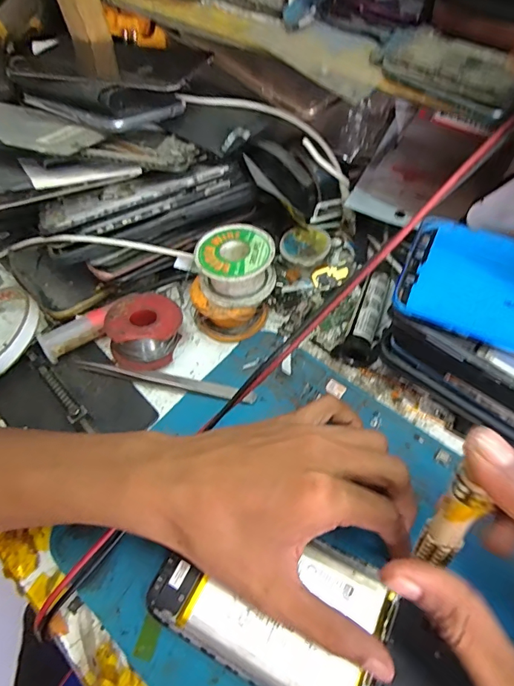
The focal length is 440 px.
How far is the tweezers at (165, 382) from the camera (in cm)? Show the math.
Edges: (76, 361), (255, 399)
Real size parallel to the image plane ≈ 12.7 cm
Size in pixels = √((255 − 76)² + (399 − 361)²) = 183 px
Depth = focal length × real size ÷ size in pixels = 440 × 12.7 ÷ 183 = 30.5 cm
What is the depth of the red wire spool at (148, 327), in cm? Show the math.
Edges: (103, 328), (181, 327)
Real size parallel to the image plane ≈ 5.6 cm
Size in pixels = √((181 − 103)² + (328 − 327)²) = 78 px
Depth = focal length × real size ÷ size in pixels = 440 × 5.6 ÷ 78 = 31.6 cm
